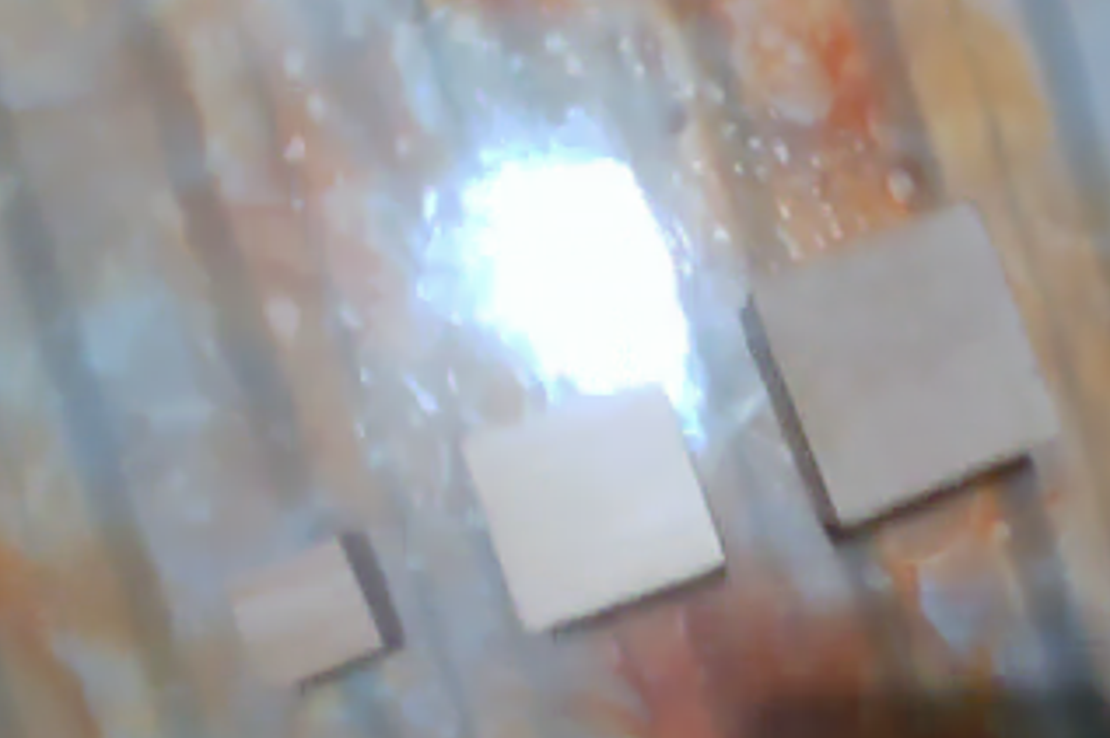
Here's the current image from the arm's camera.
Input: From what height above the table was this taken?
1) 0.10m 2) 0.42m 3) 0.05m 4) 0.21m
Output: 2
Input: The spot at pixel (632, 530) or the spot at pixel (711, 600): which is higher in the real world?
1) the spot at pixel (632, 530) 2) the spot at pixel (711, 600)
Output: 1
